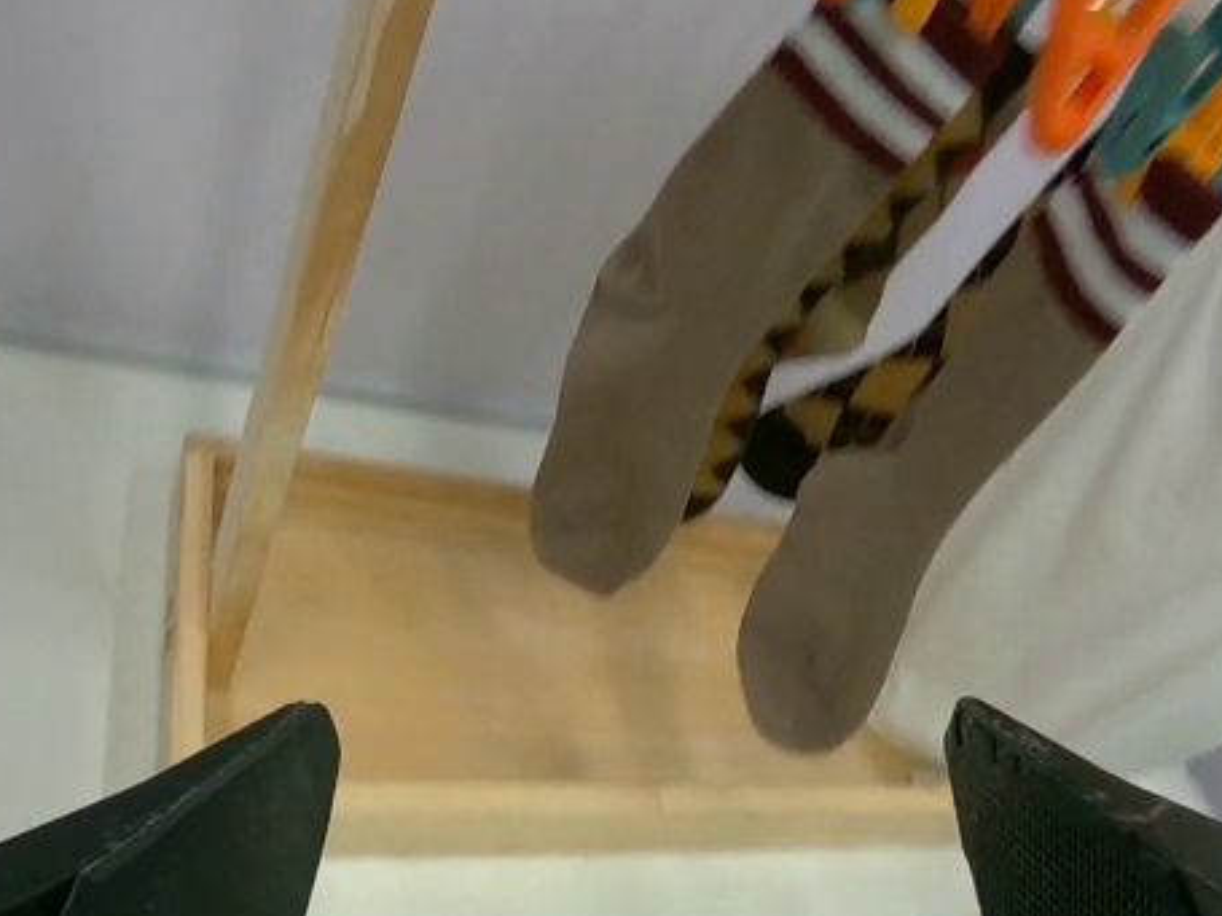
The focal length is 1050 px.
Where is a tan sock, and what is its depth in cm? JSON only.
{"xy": [874, 509], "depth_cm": 45.2}
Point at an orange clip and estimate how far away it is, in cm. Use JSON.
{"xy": [1097, 47], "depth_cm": 32.3}
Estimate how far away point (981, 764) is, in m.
0.134
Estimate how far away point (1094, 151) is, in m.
0.355
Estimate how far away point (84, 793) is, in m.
0.493
